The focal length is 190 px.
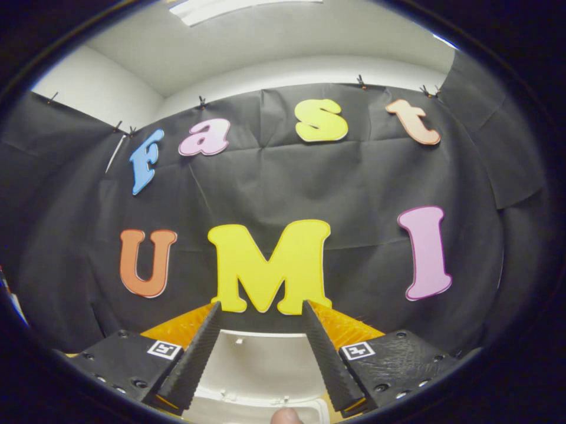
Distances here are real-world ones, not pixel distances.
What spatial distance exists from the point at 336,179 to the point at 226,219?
0.362 meters

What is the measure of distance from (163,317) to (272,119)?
3.038 feet

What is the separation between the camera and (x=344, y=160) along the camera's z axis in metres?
0.557

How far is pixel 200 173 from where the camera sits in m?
0.614

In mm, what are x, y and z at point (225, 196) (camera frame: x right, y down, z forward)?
(-180, -55, 573)

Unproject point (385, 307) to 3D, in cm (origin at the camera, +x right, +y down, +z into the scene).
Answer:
(28.9, 28.9, 39.3)

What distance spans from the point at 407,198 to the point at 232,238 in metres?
0.542

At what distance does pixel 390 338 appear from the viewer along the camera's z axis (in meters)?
0.063

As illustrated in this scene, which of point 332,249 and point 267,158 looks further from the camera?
point 267,158

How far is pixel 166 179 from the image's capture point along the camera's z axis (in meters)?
0.634

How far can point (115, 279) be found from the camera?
0.504 meters

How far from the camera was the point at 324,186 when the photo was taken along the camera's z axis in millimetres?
542

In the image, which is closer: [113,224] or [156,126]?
[113,224]

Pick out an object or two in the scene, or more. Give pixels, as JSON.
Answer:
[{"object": "white lid", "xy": [258, 362]}]

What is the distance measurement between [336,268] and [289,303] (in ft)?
0.549

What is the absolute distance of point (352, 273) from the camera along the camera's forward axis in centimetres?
45.0

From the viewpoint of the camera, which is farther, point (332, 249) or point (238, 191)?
point (238, 191)

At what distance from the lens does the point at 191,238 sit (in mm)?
549
